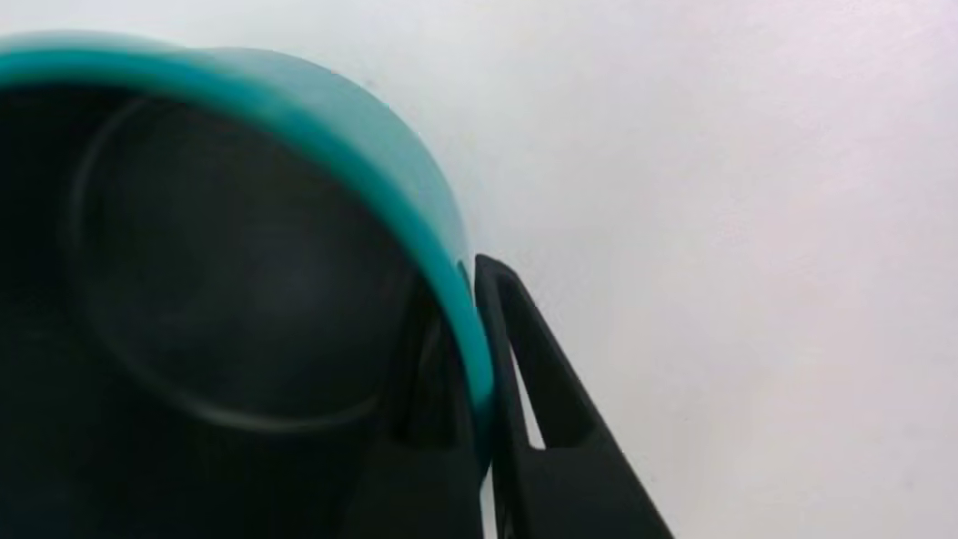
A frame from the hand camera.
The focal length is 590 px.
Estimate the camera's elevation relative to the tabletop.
0.154 m

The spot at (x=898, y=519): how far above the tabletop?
0.000 m

